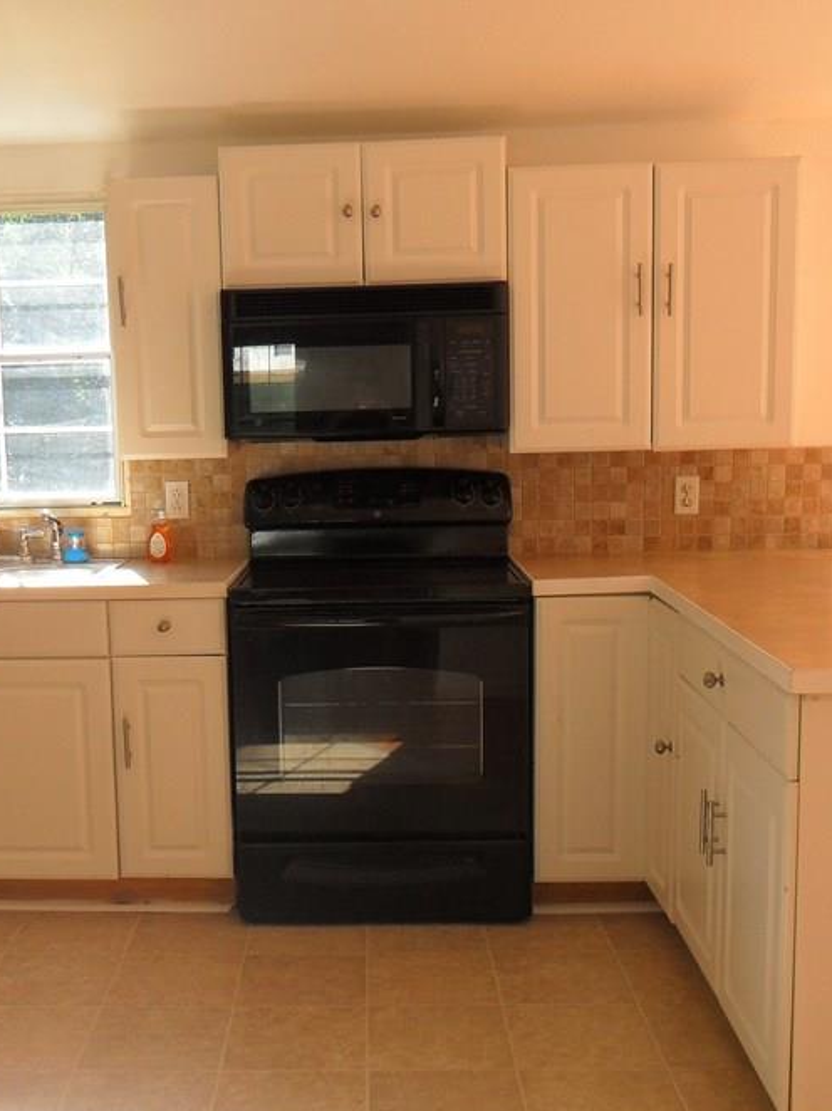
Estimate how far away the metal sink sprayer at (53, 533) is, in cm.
399.1
